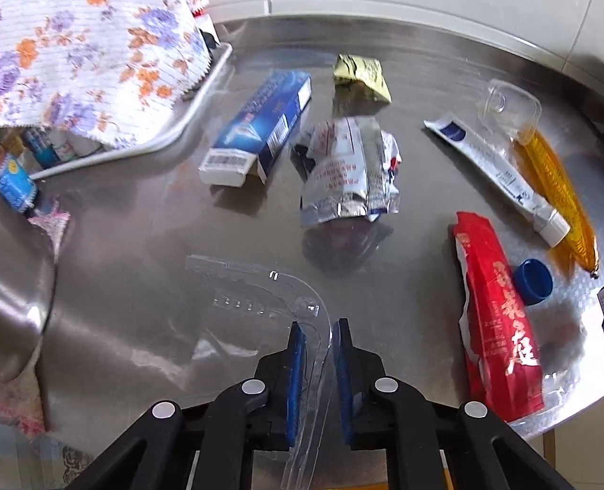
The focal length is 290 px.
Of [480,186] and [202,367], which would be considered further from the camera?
[480,186]

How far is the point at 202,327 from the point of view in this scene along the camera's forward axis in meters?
0.160

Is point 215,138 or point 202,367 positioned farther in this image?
point 215,138

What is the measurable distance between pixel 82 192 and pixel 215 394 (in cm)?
23.7

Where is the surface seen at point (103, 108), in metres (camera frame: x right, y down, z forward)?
(-0.179, -0.123, 0.195)

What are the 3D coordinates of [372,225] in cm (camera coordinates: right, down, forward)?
(4.8, -1.3, 19.4)

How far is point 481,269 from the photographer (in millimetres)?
156

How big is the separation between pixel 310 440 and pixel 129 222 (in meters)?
0.201

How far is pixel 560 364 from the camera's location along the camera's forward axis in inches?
5.14

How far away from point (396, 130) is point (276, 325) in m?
0.208

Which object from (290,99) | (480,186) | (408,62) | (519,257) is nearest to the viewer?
(519,257)

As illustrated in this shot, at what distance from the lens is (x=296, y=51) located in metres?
0.363

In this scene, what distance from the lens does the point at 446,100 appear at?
291mm

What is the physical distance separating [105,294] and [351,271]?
173mm

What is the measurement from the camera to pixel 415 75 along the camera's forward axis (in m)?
0.324

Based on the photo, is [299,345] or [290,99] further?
[290,99]

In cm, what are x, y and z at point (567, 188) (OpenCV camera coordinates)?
(24.5, -5.7, 18.3)

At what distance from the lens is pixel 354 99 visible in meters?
0.282

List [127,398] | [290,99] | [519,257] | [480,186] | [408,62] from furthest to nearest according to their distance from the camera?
[408,62] > [290,99] > [480,186] > [519,257] > [127,398]

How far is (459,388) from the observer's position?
0.439 feet

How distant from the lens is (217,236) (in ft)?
0.634

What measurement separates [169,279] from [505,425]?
19.0 cm

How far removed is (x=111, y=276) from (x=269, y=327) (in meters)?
0.126
